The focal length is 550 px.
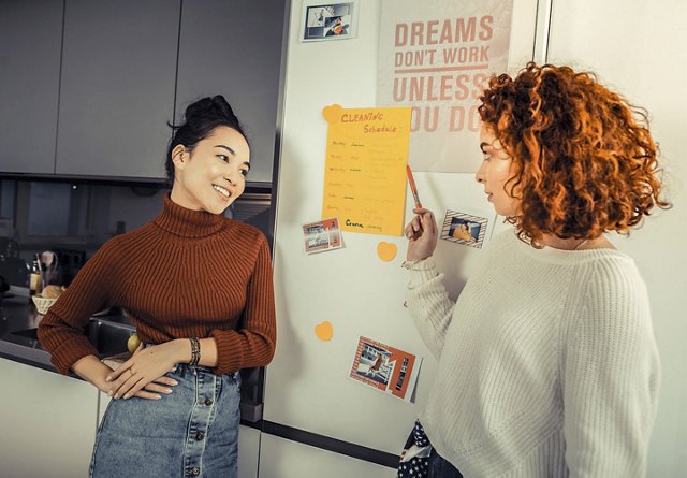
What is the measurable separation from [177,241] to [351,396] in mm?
548

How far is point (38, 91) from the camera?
2.30m

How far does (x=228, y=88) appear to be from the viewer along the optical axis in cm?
185

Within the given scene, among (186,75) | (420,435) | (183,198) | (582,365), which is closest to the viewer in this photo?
(582,365)

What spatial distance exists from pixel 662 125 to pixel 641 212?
0.24 m

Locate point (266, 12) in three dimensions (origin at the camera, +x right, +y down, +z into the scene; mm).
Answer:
(-250, -736, 1795)

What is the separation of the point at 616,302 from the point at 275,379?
90 cm

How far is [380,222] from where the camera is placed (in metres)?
1.29

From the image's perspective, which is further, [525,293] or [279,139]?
[279,139]

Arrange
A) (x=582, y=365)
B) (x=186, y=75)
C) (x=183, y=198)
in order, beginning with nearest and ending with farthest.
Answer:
(x=582, y=365), (x=183, y=198), (x=186, y=75)

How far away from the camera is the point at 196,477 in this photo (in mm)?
1215

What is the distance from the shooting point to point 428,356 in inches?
48.4

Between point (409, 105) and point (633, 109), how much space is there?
0.46 meters

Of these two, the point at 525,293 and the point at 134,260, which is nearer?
the point at 525,293

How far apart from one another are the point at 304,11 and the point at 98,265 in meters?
0.79

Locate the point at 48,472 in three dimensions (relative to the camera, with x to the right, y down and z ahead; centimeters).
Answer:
(-97, 77, 183)

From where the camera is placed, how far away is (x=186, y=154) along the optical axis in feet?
4.19

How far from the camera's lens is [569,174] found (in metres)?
0.84

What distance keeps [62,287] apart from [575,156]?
225 cm

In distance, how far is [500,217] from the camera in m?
1.15

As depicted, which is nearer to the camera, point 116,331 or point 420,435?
point 420,435

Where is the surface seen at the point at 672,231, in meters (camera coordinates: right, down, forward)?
(0.61, -0.01, 1.02)

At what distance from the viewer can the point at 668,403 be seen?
103 centimetres
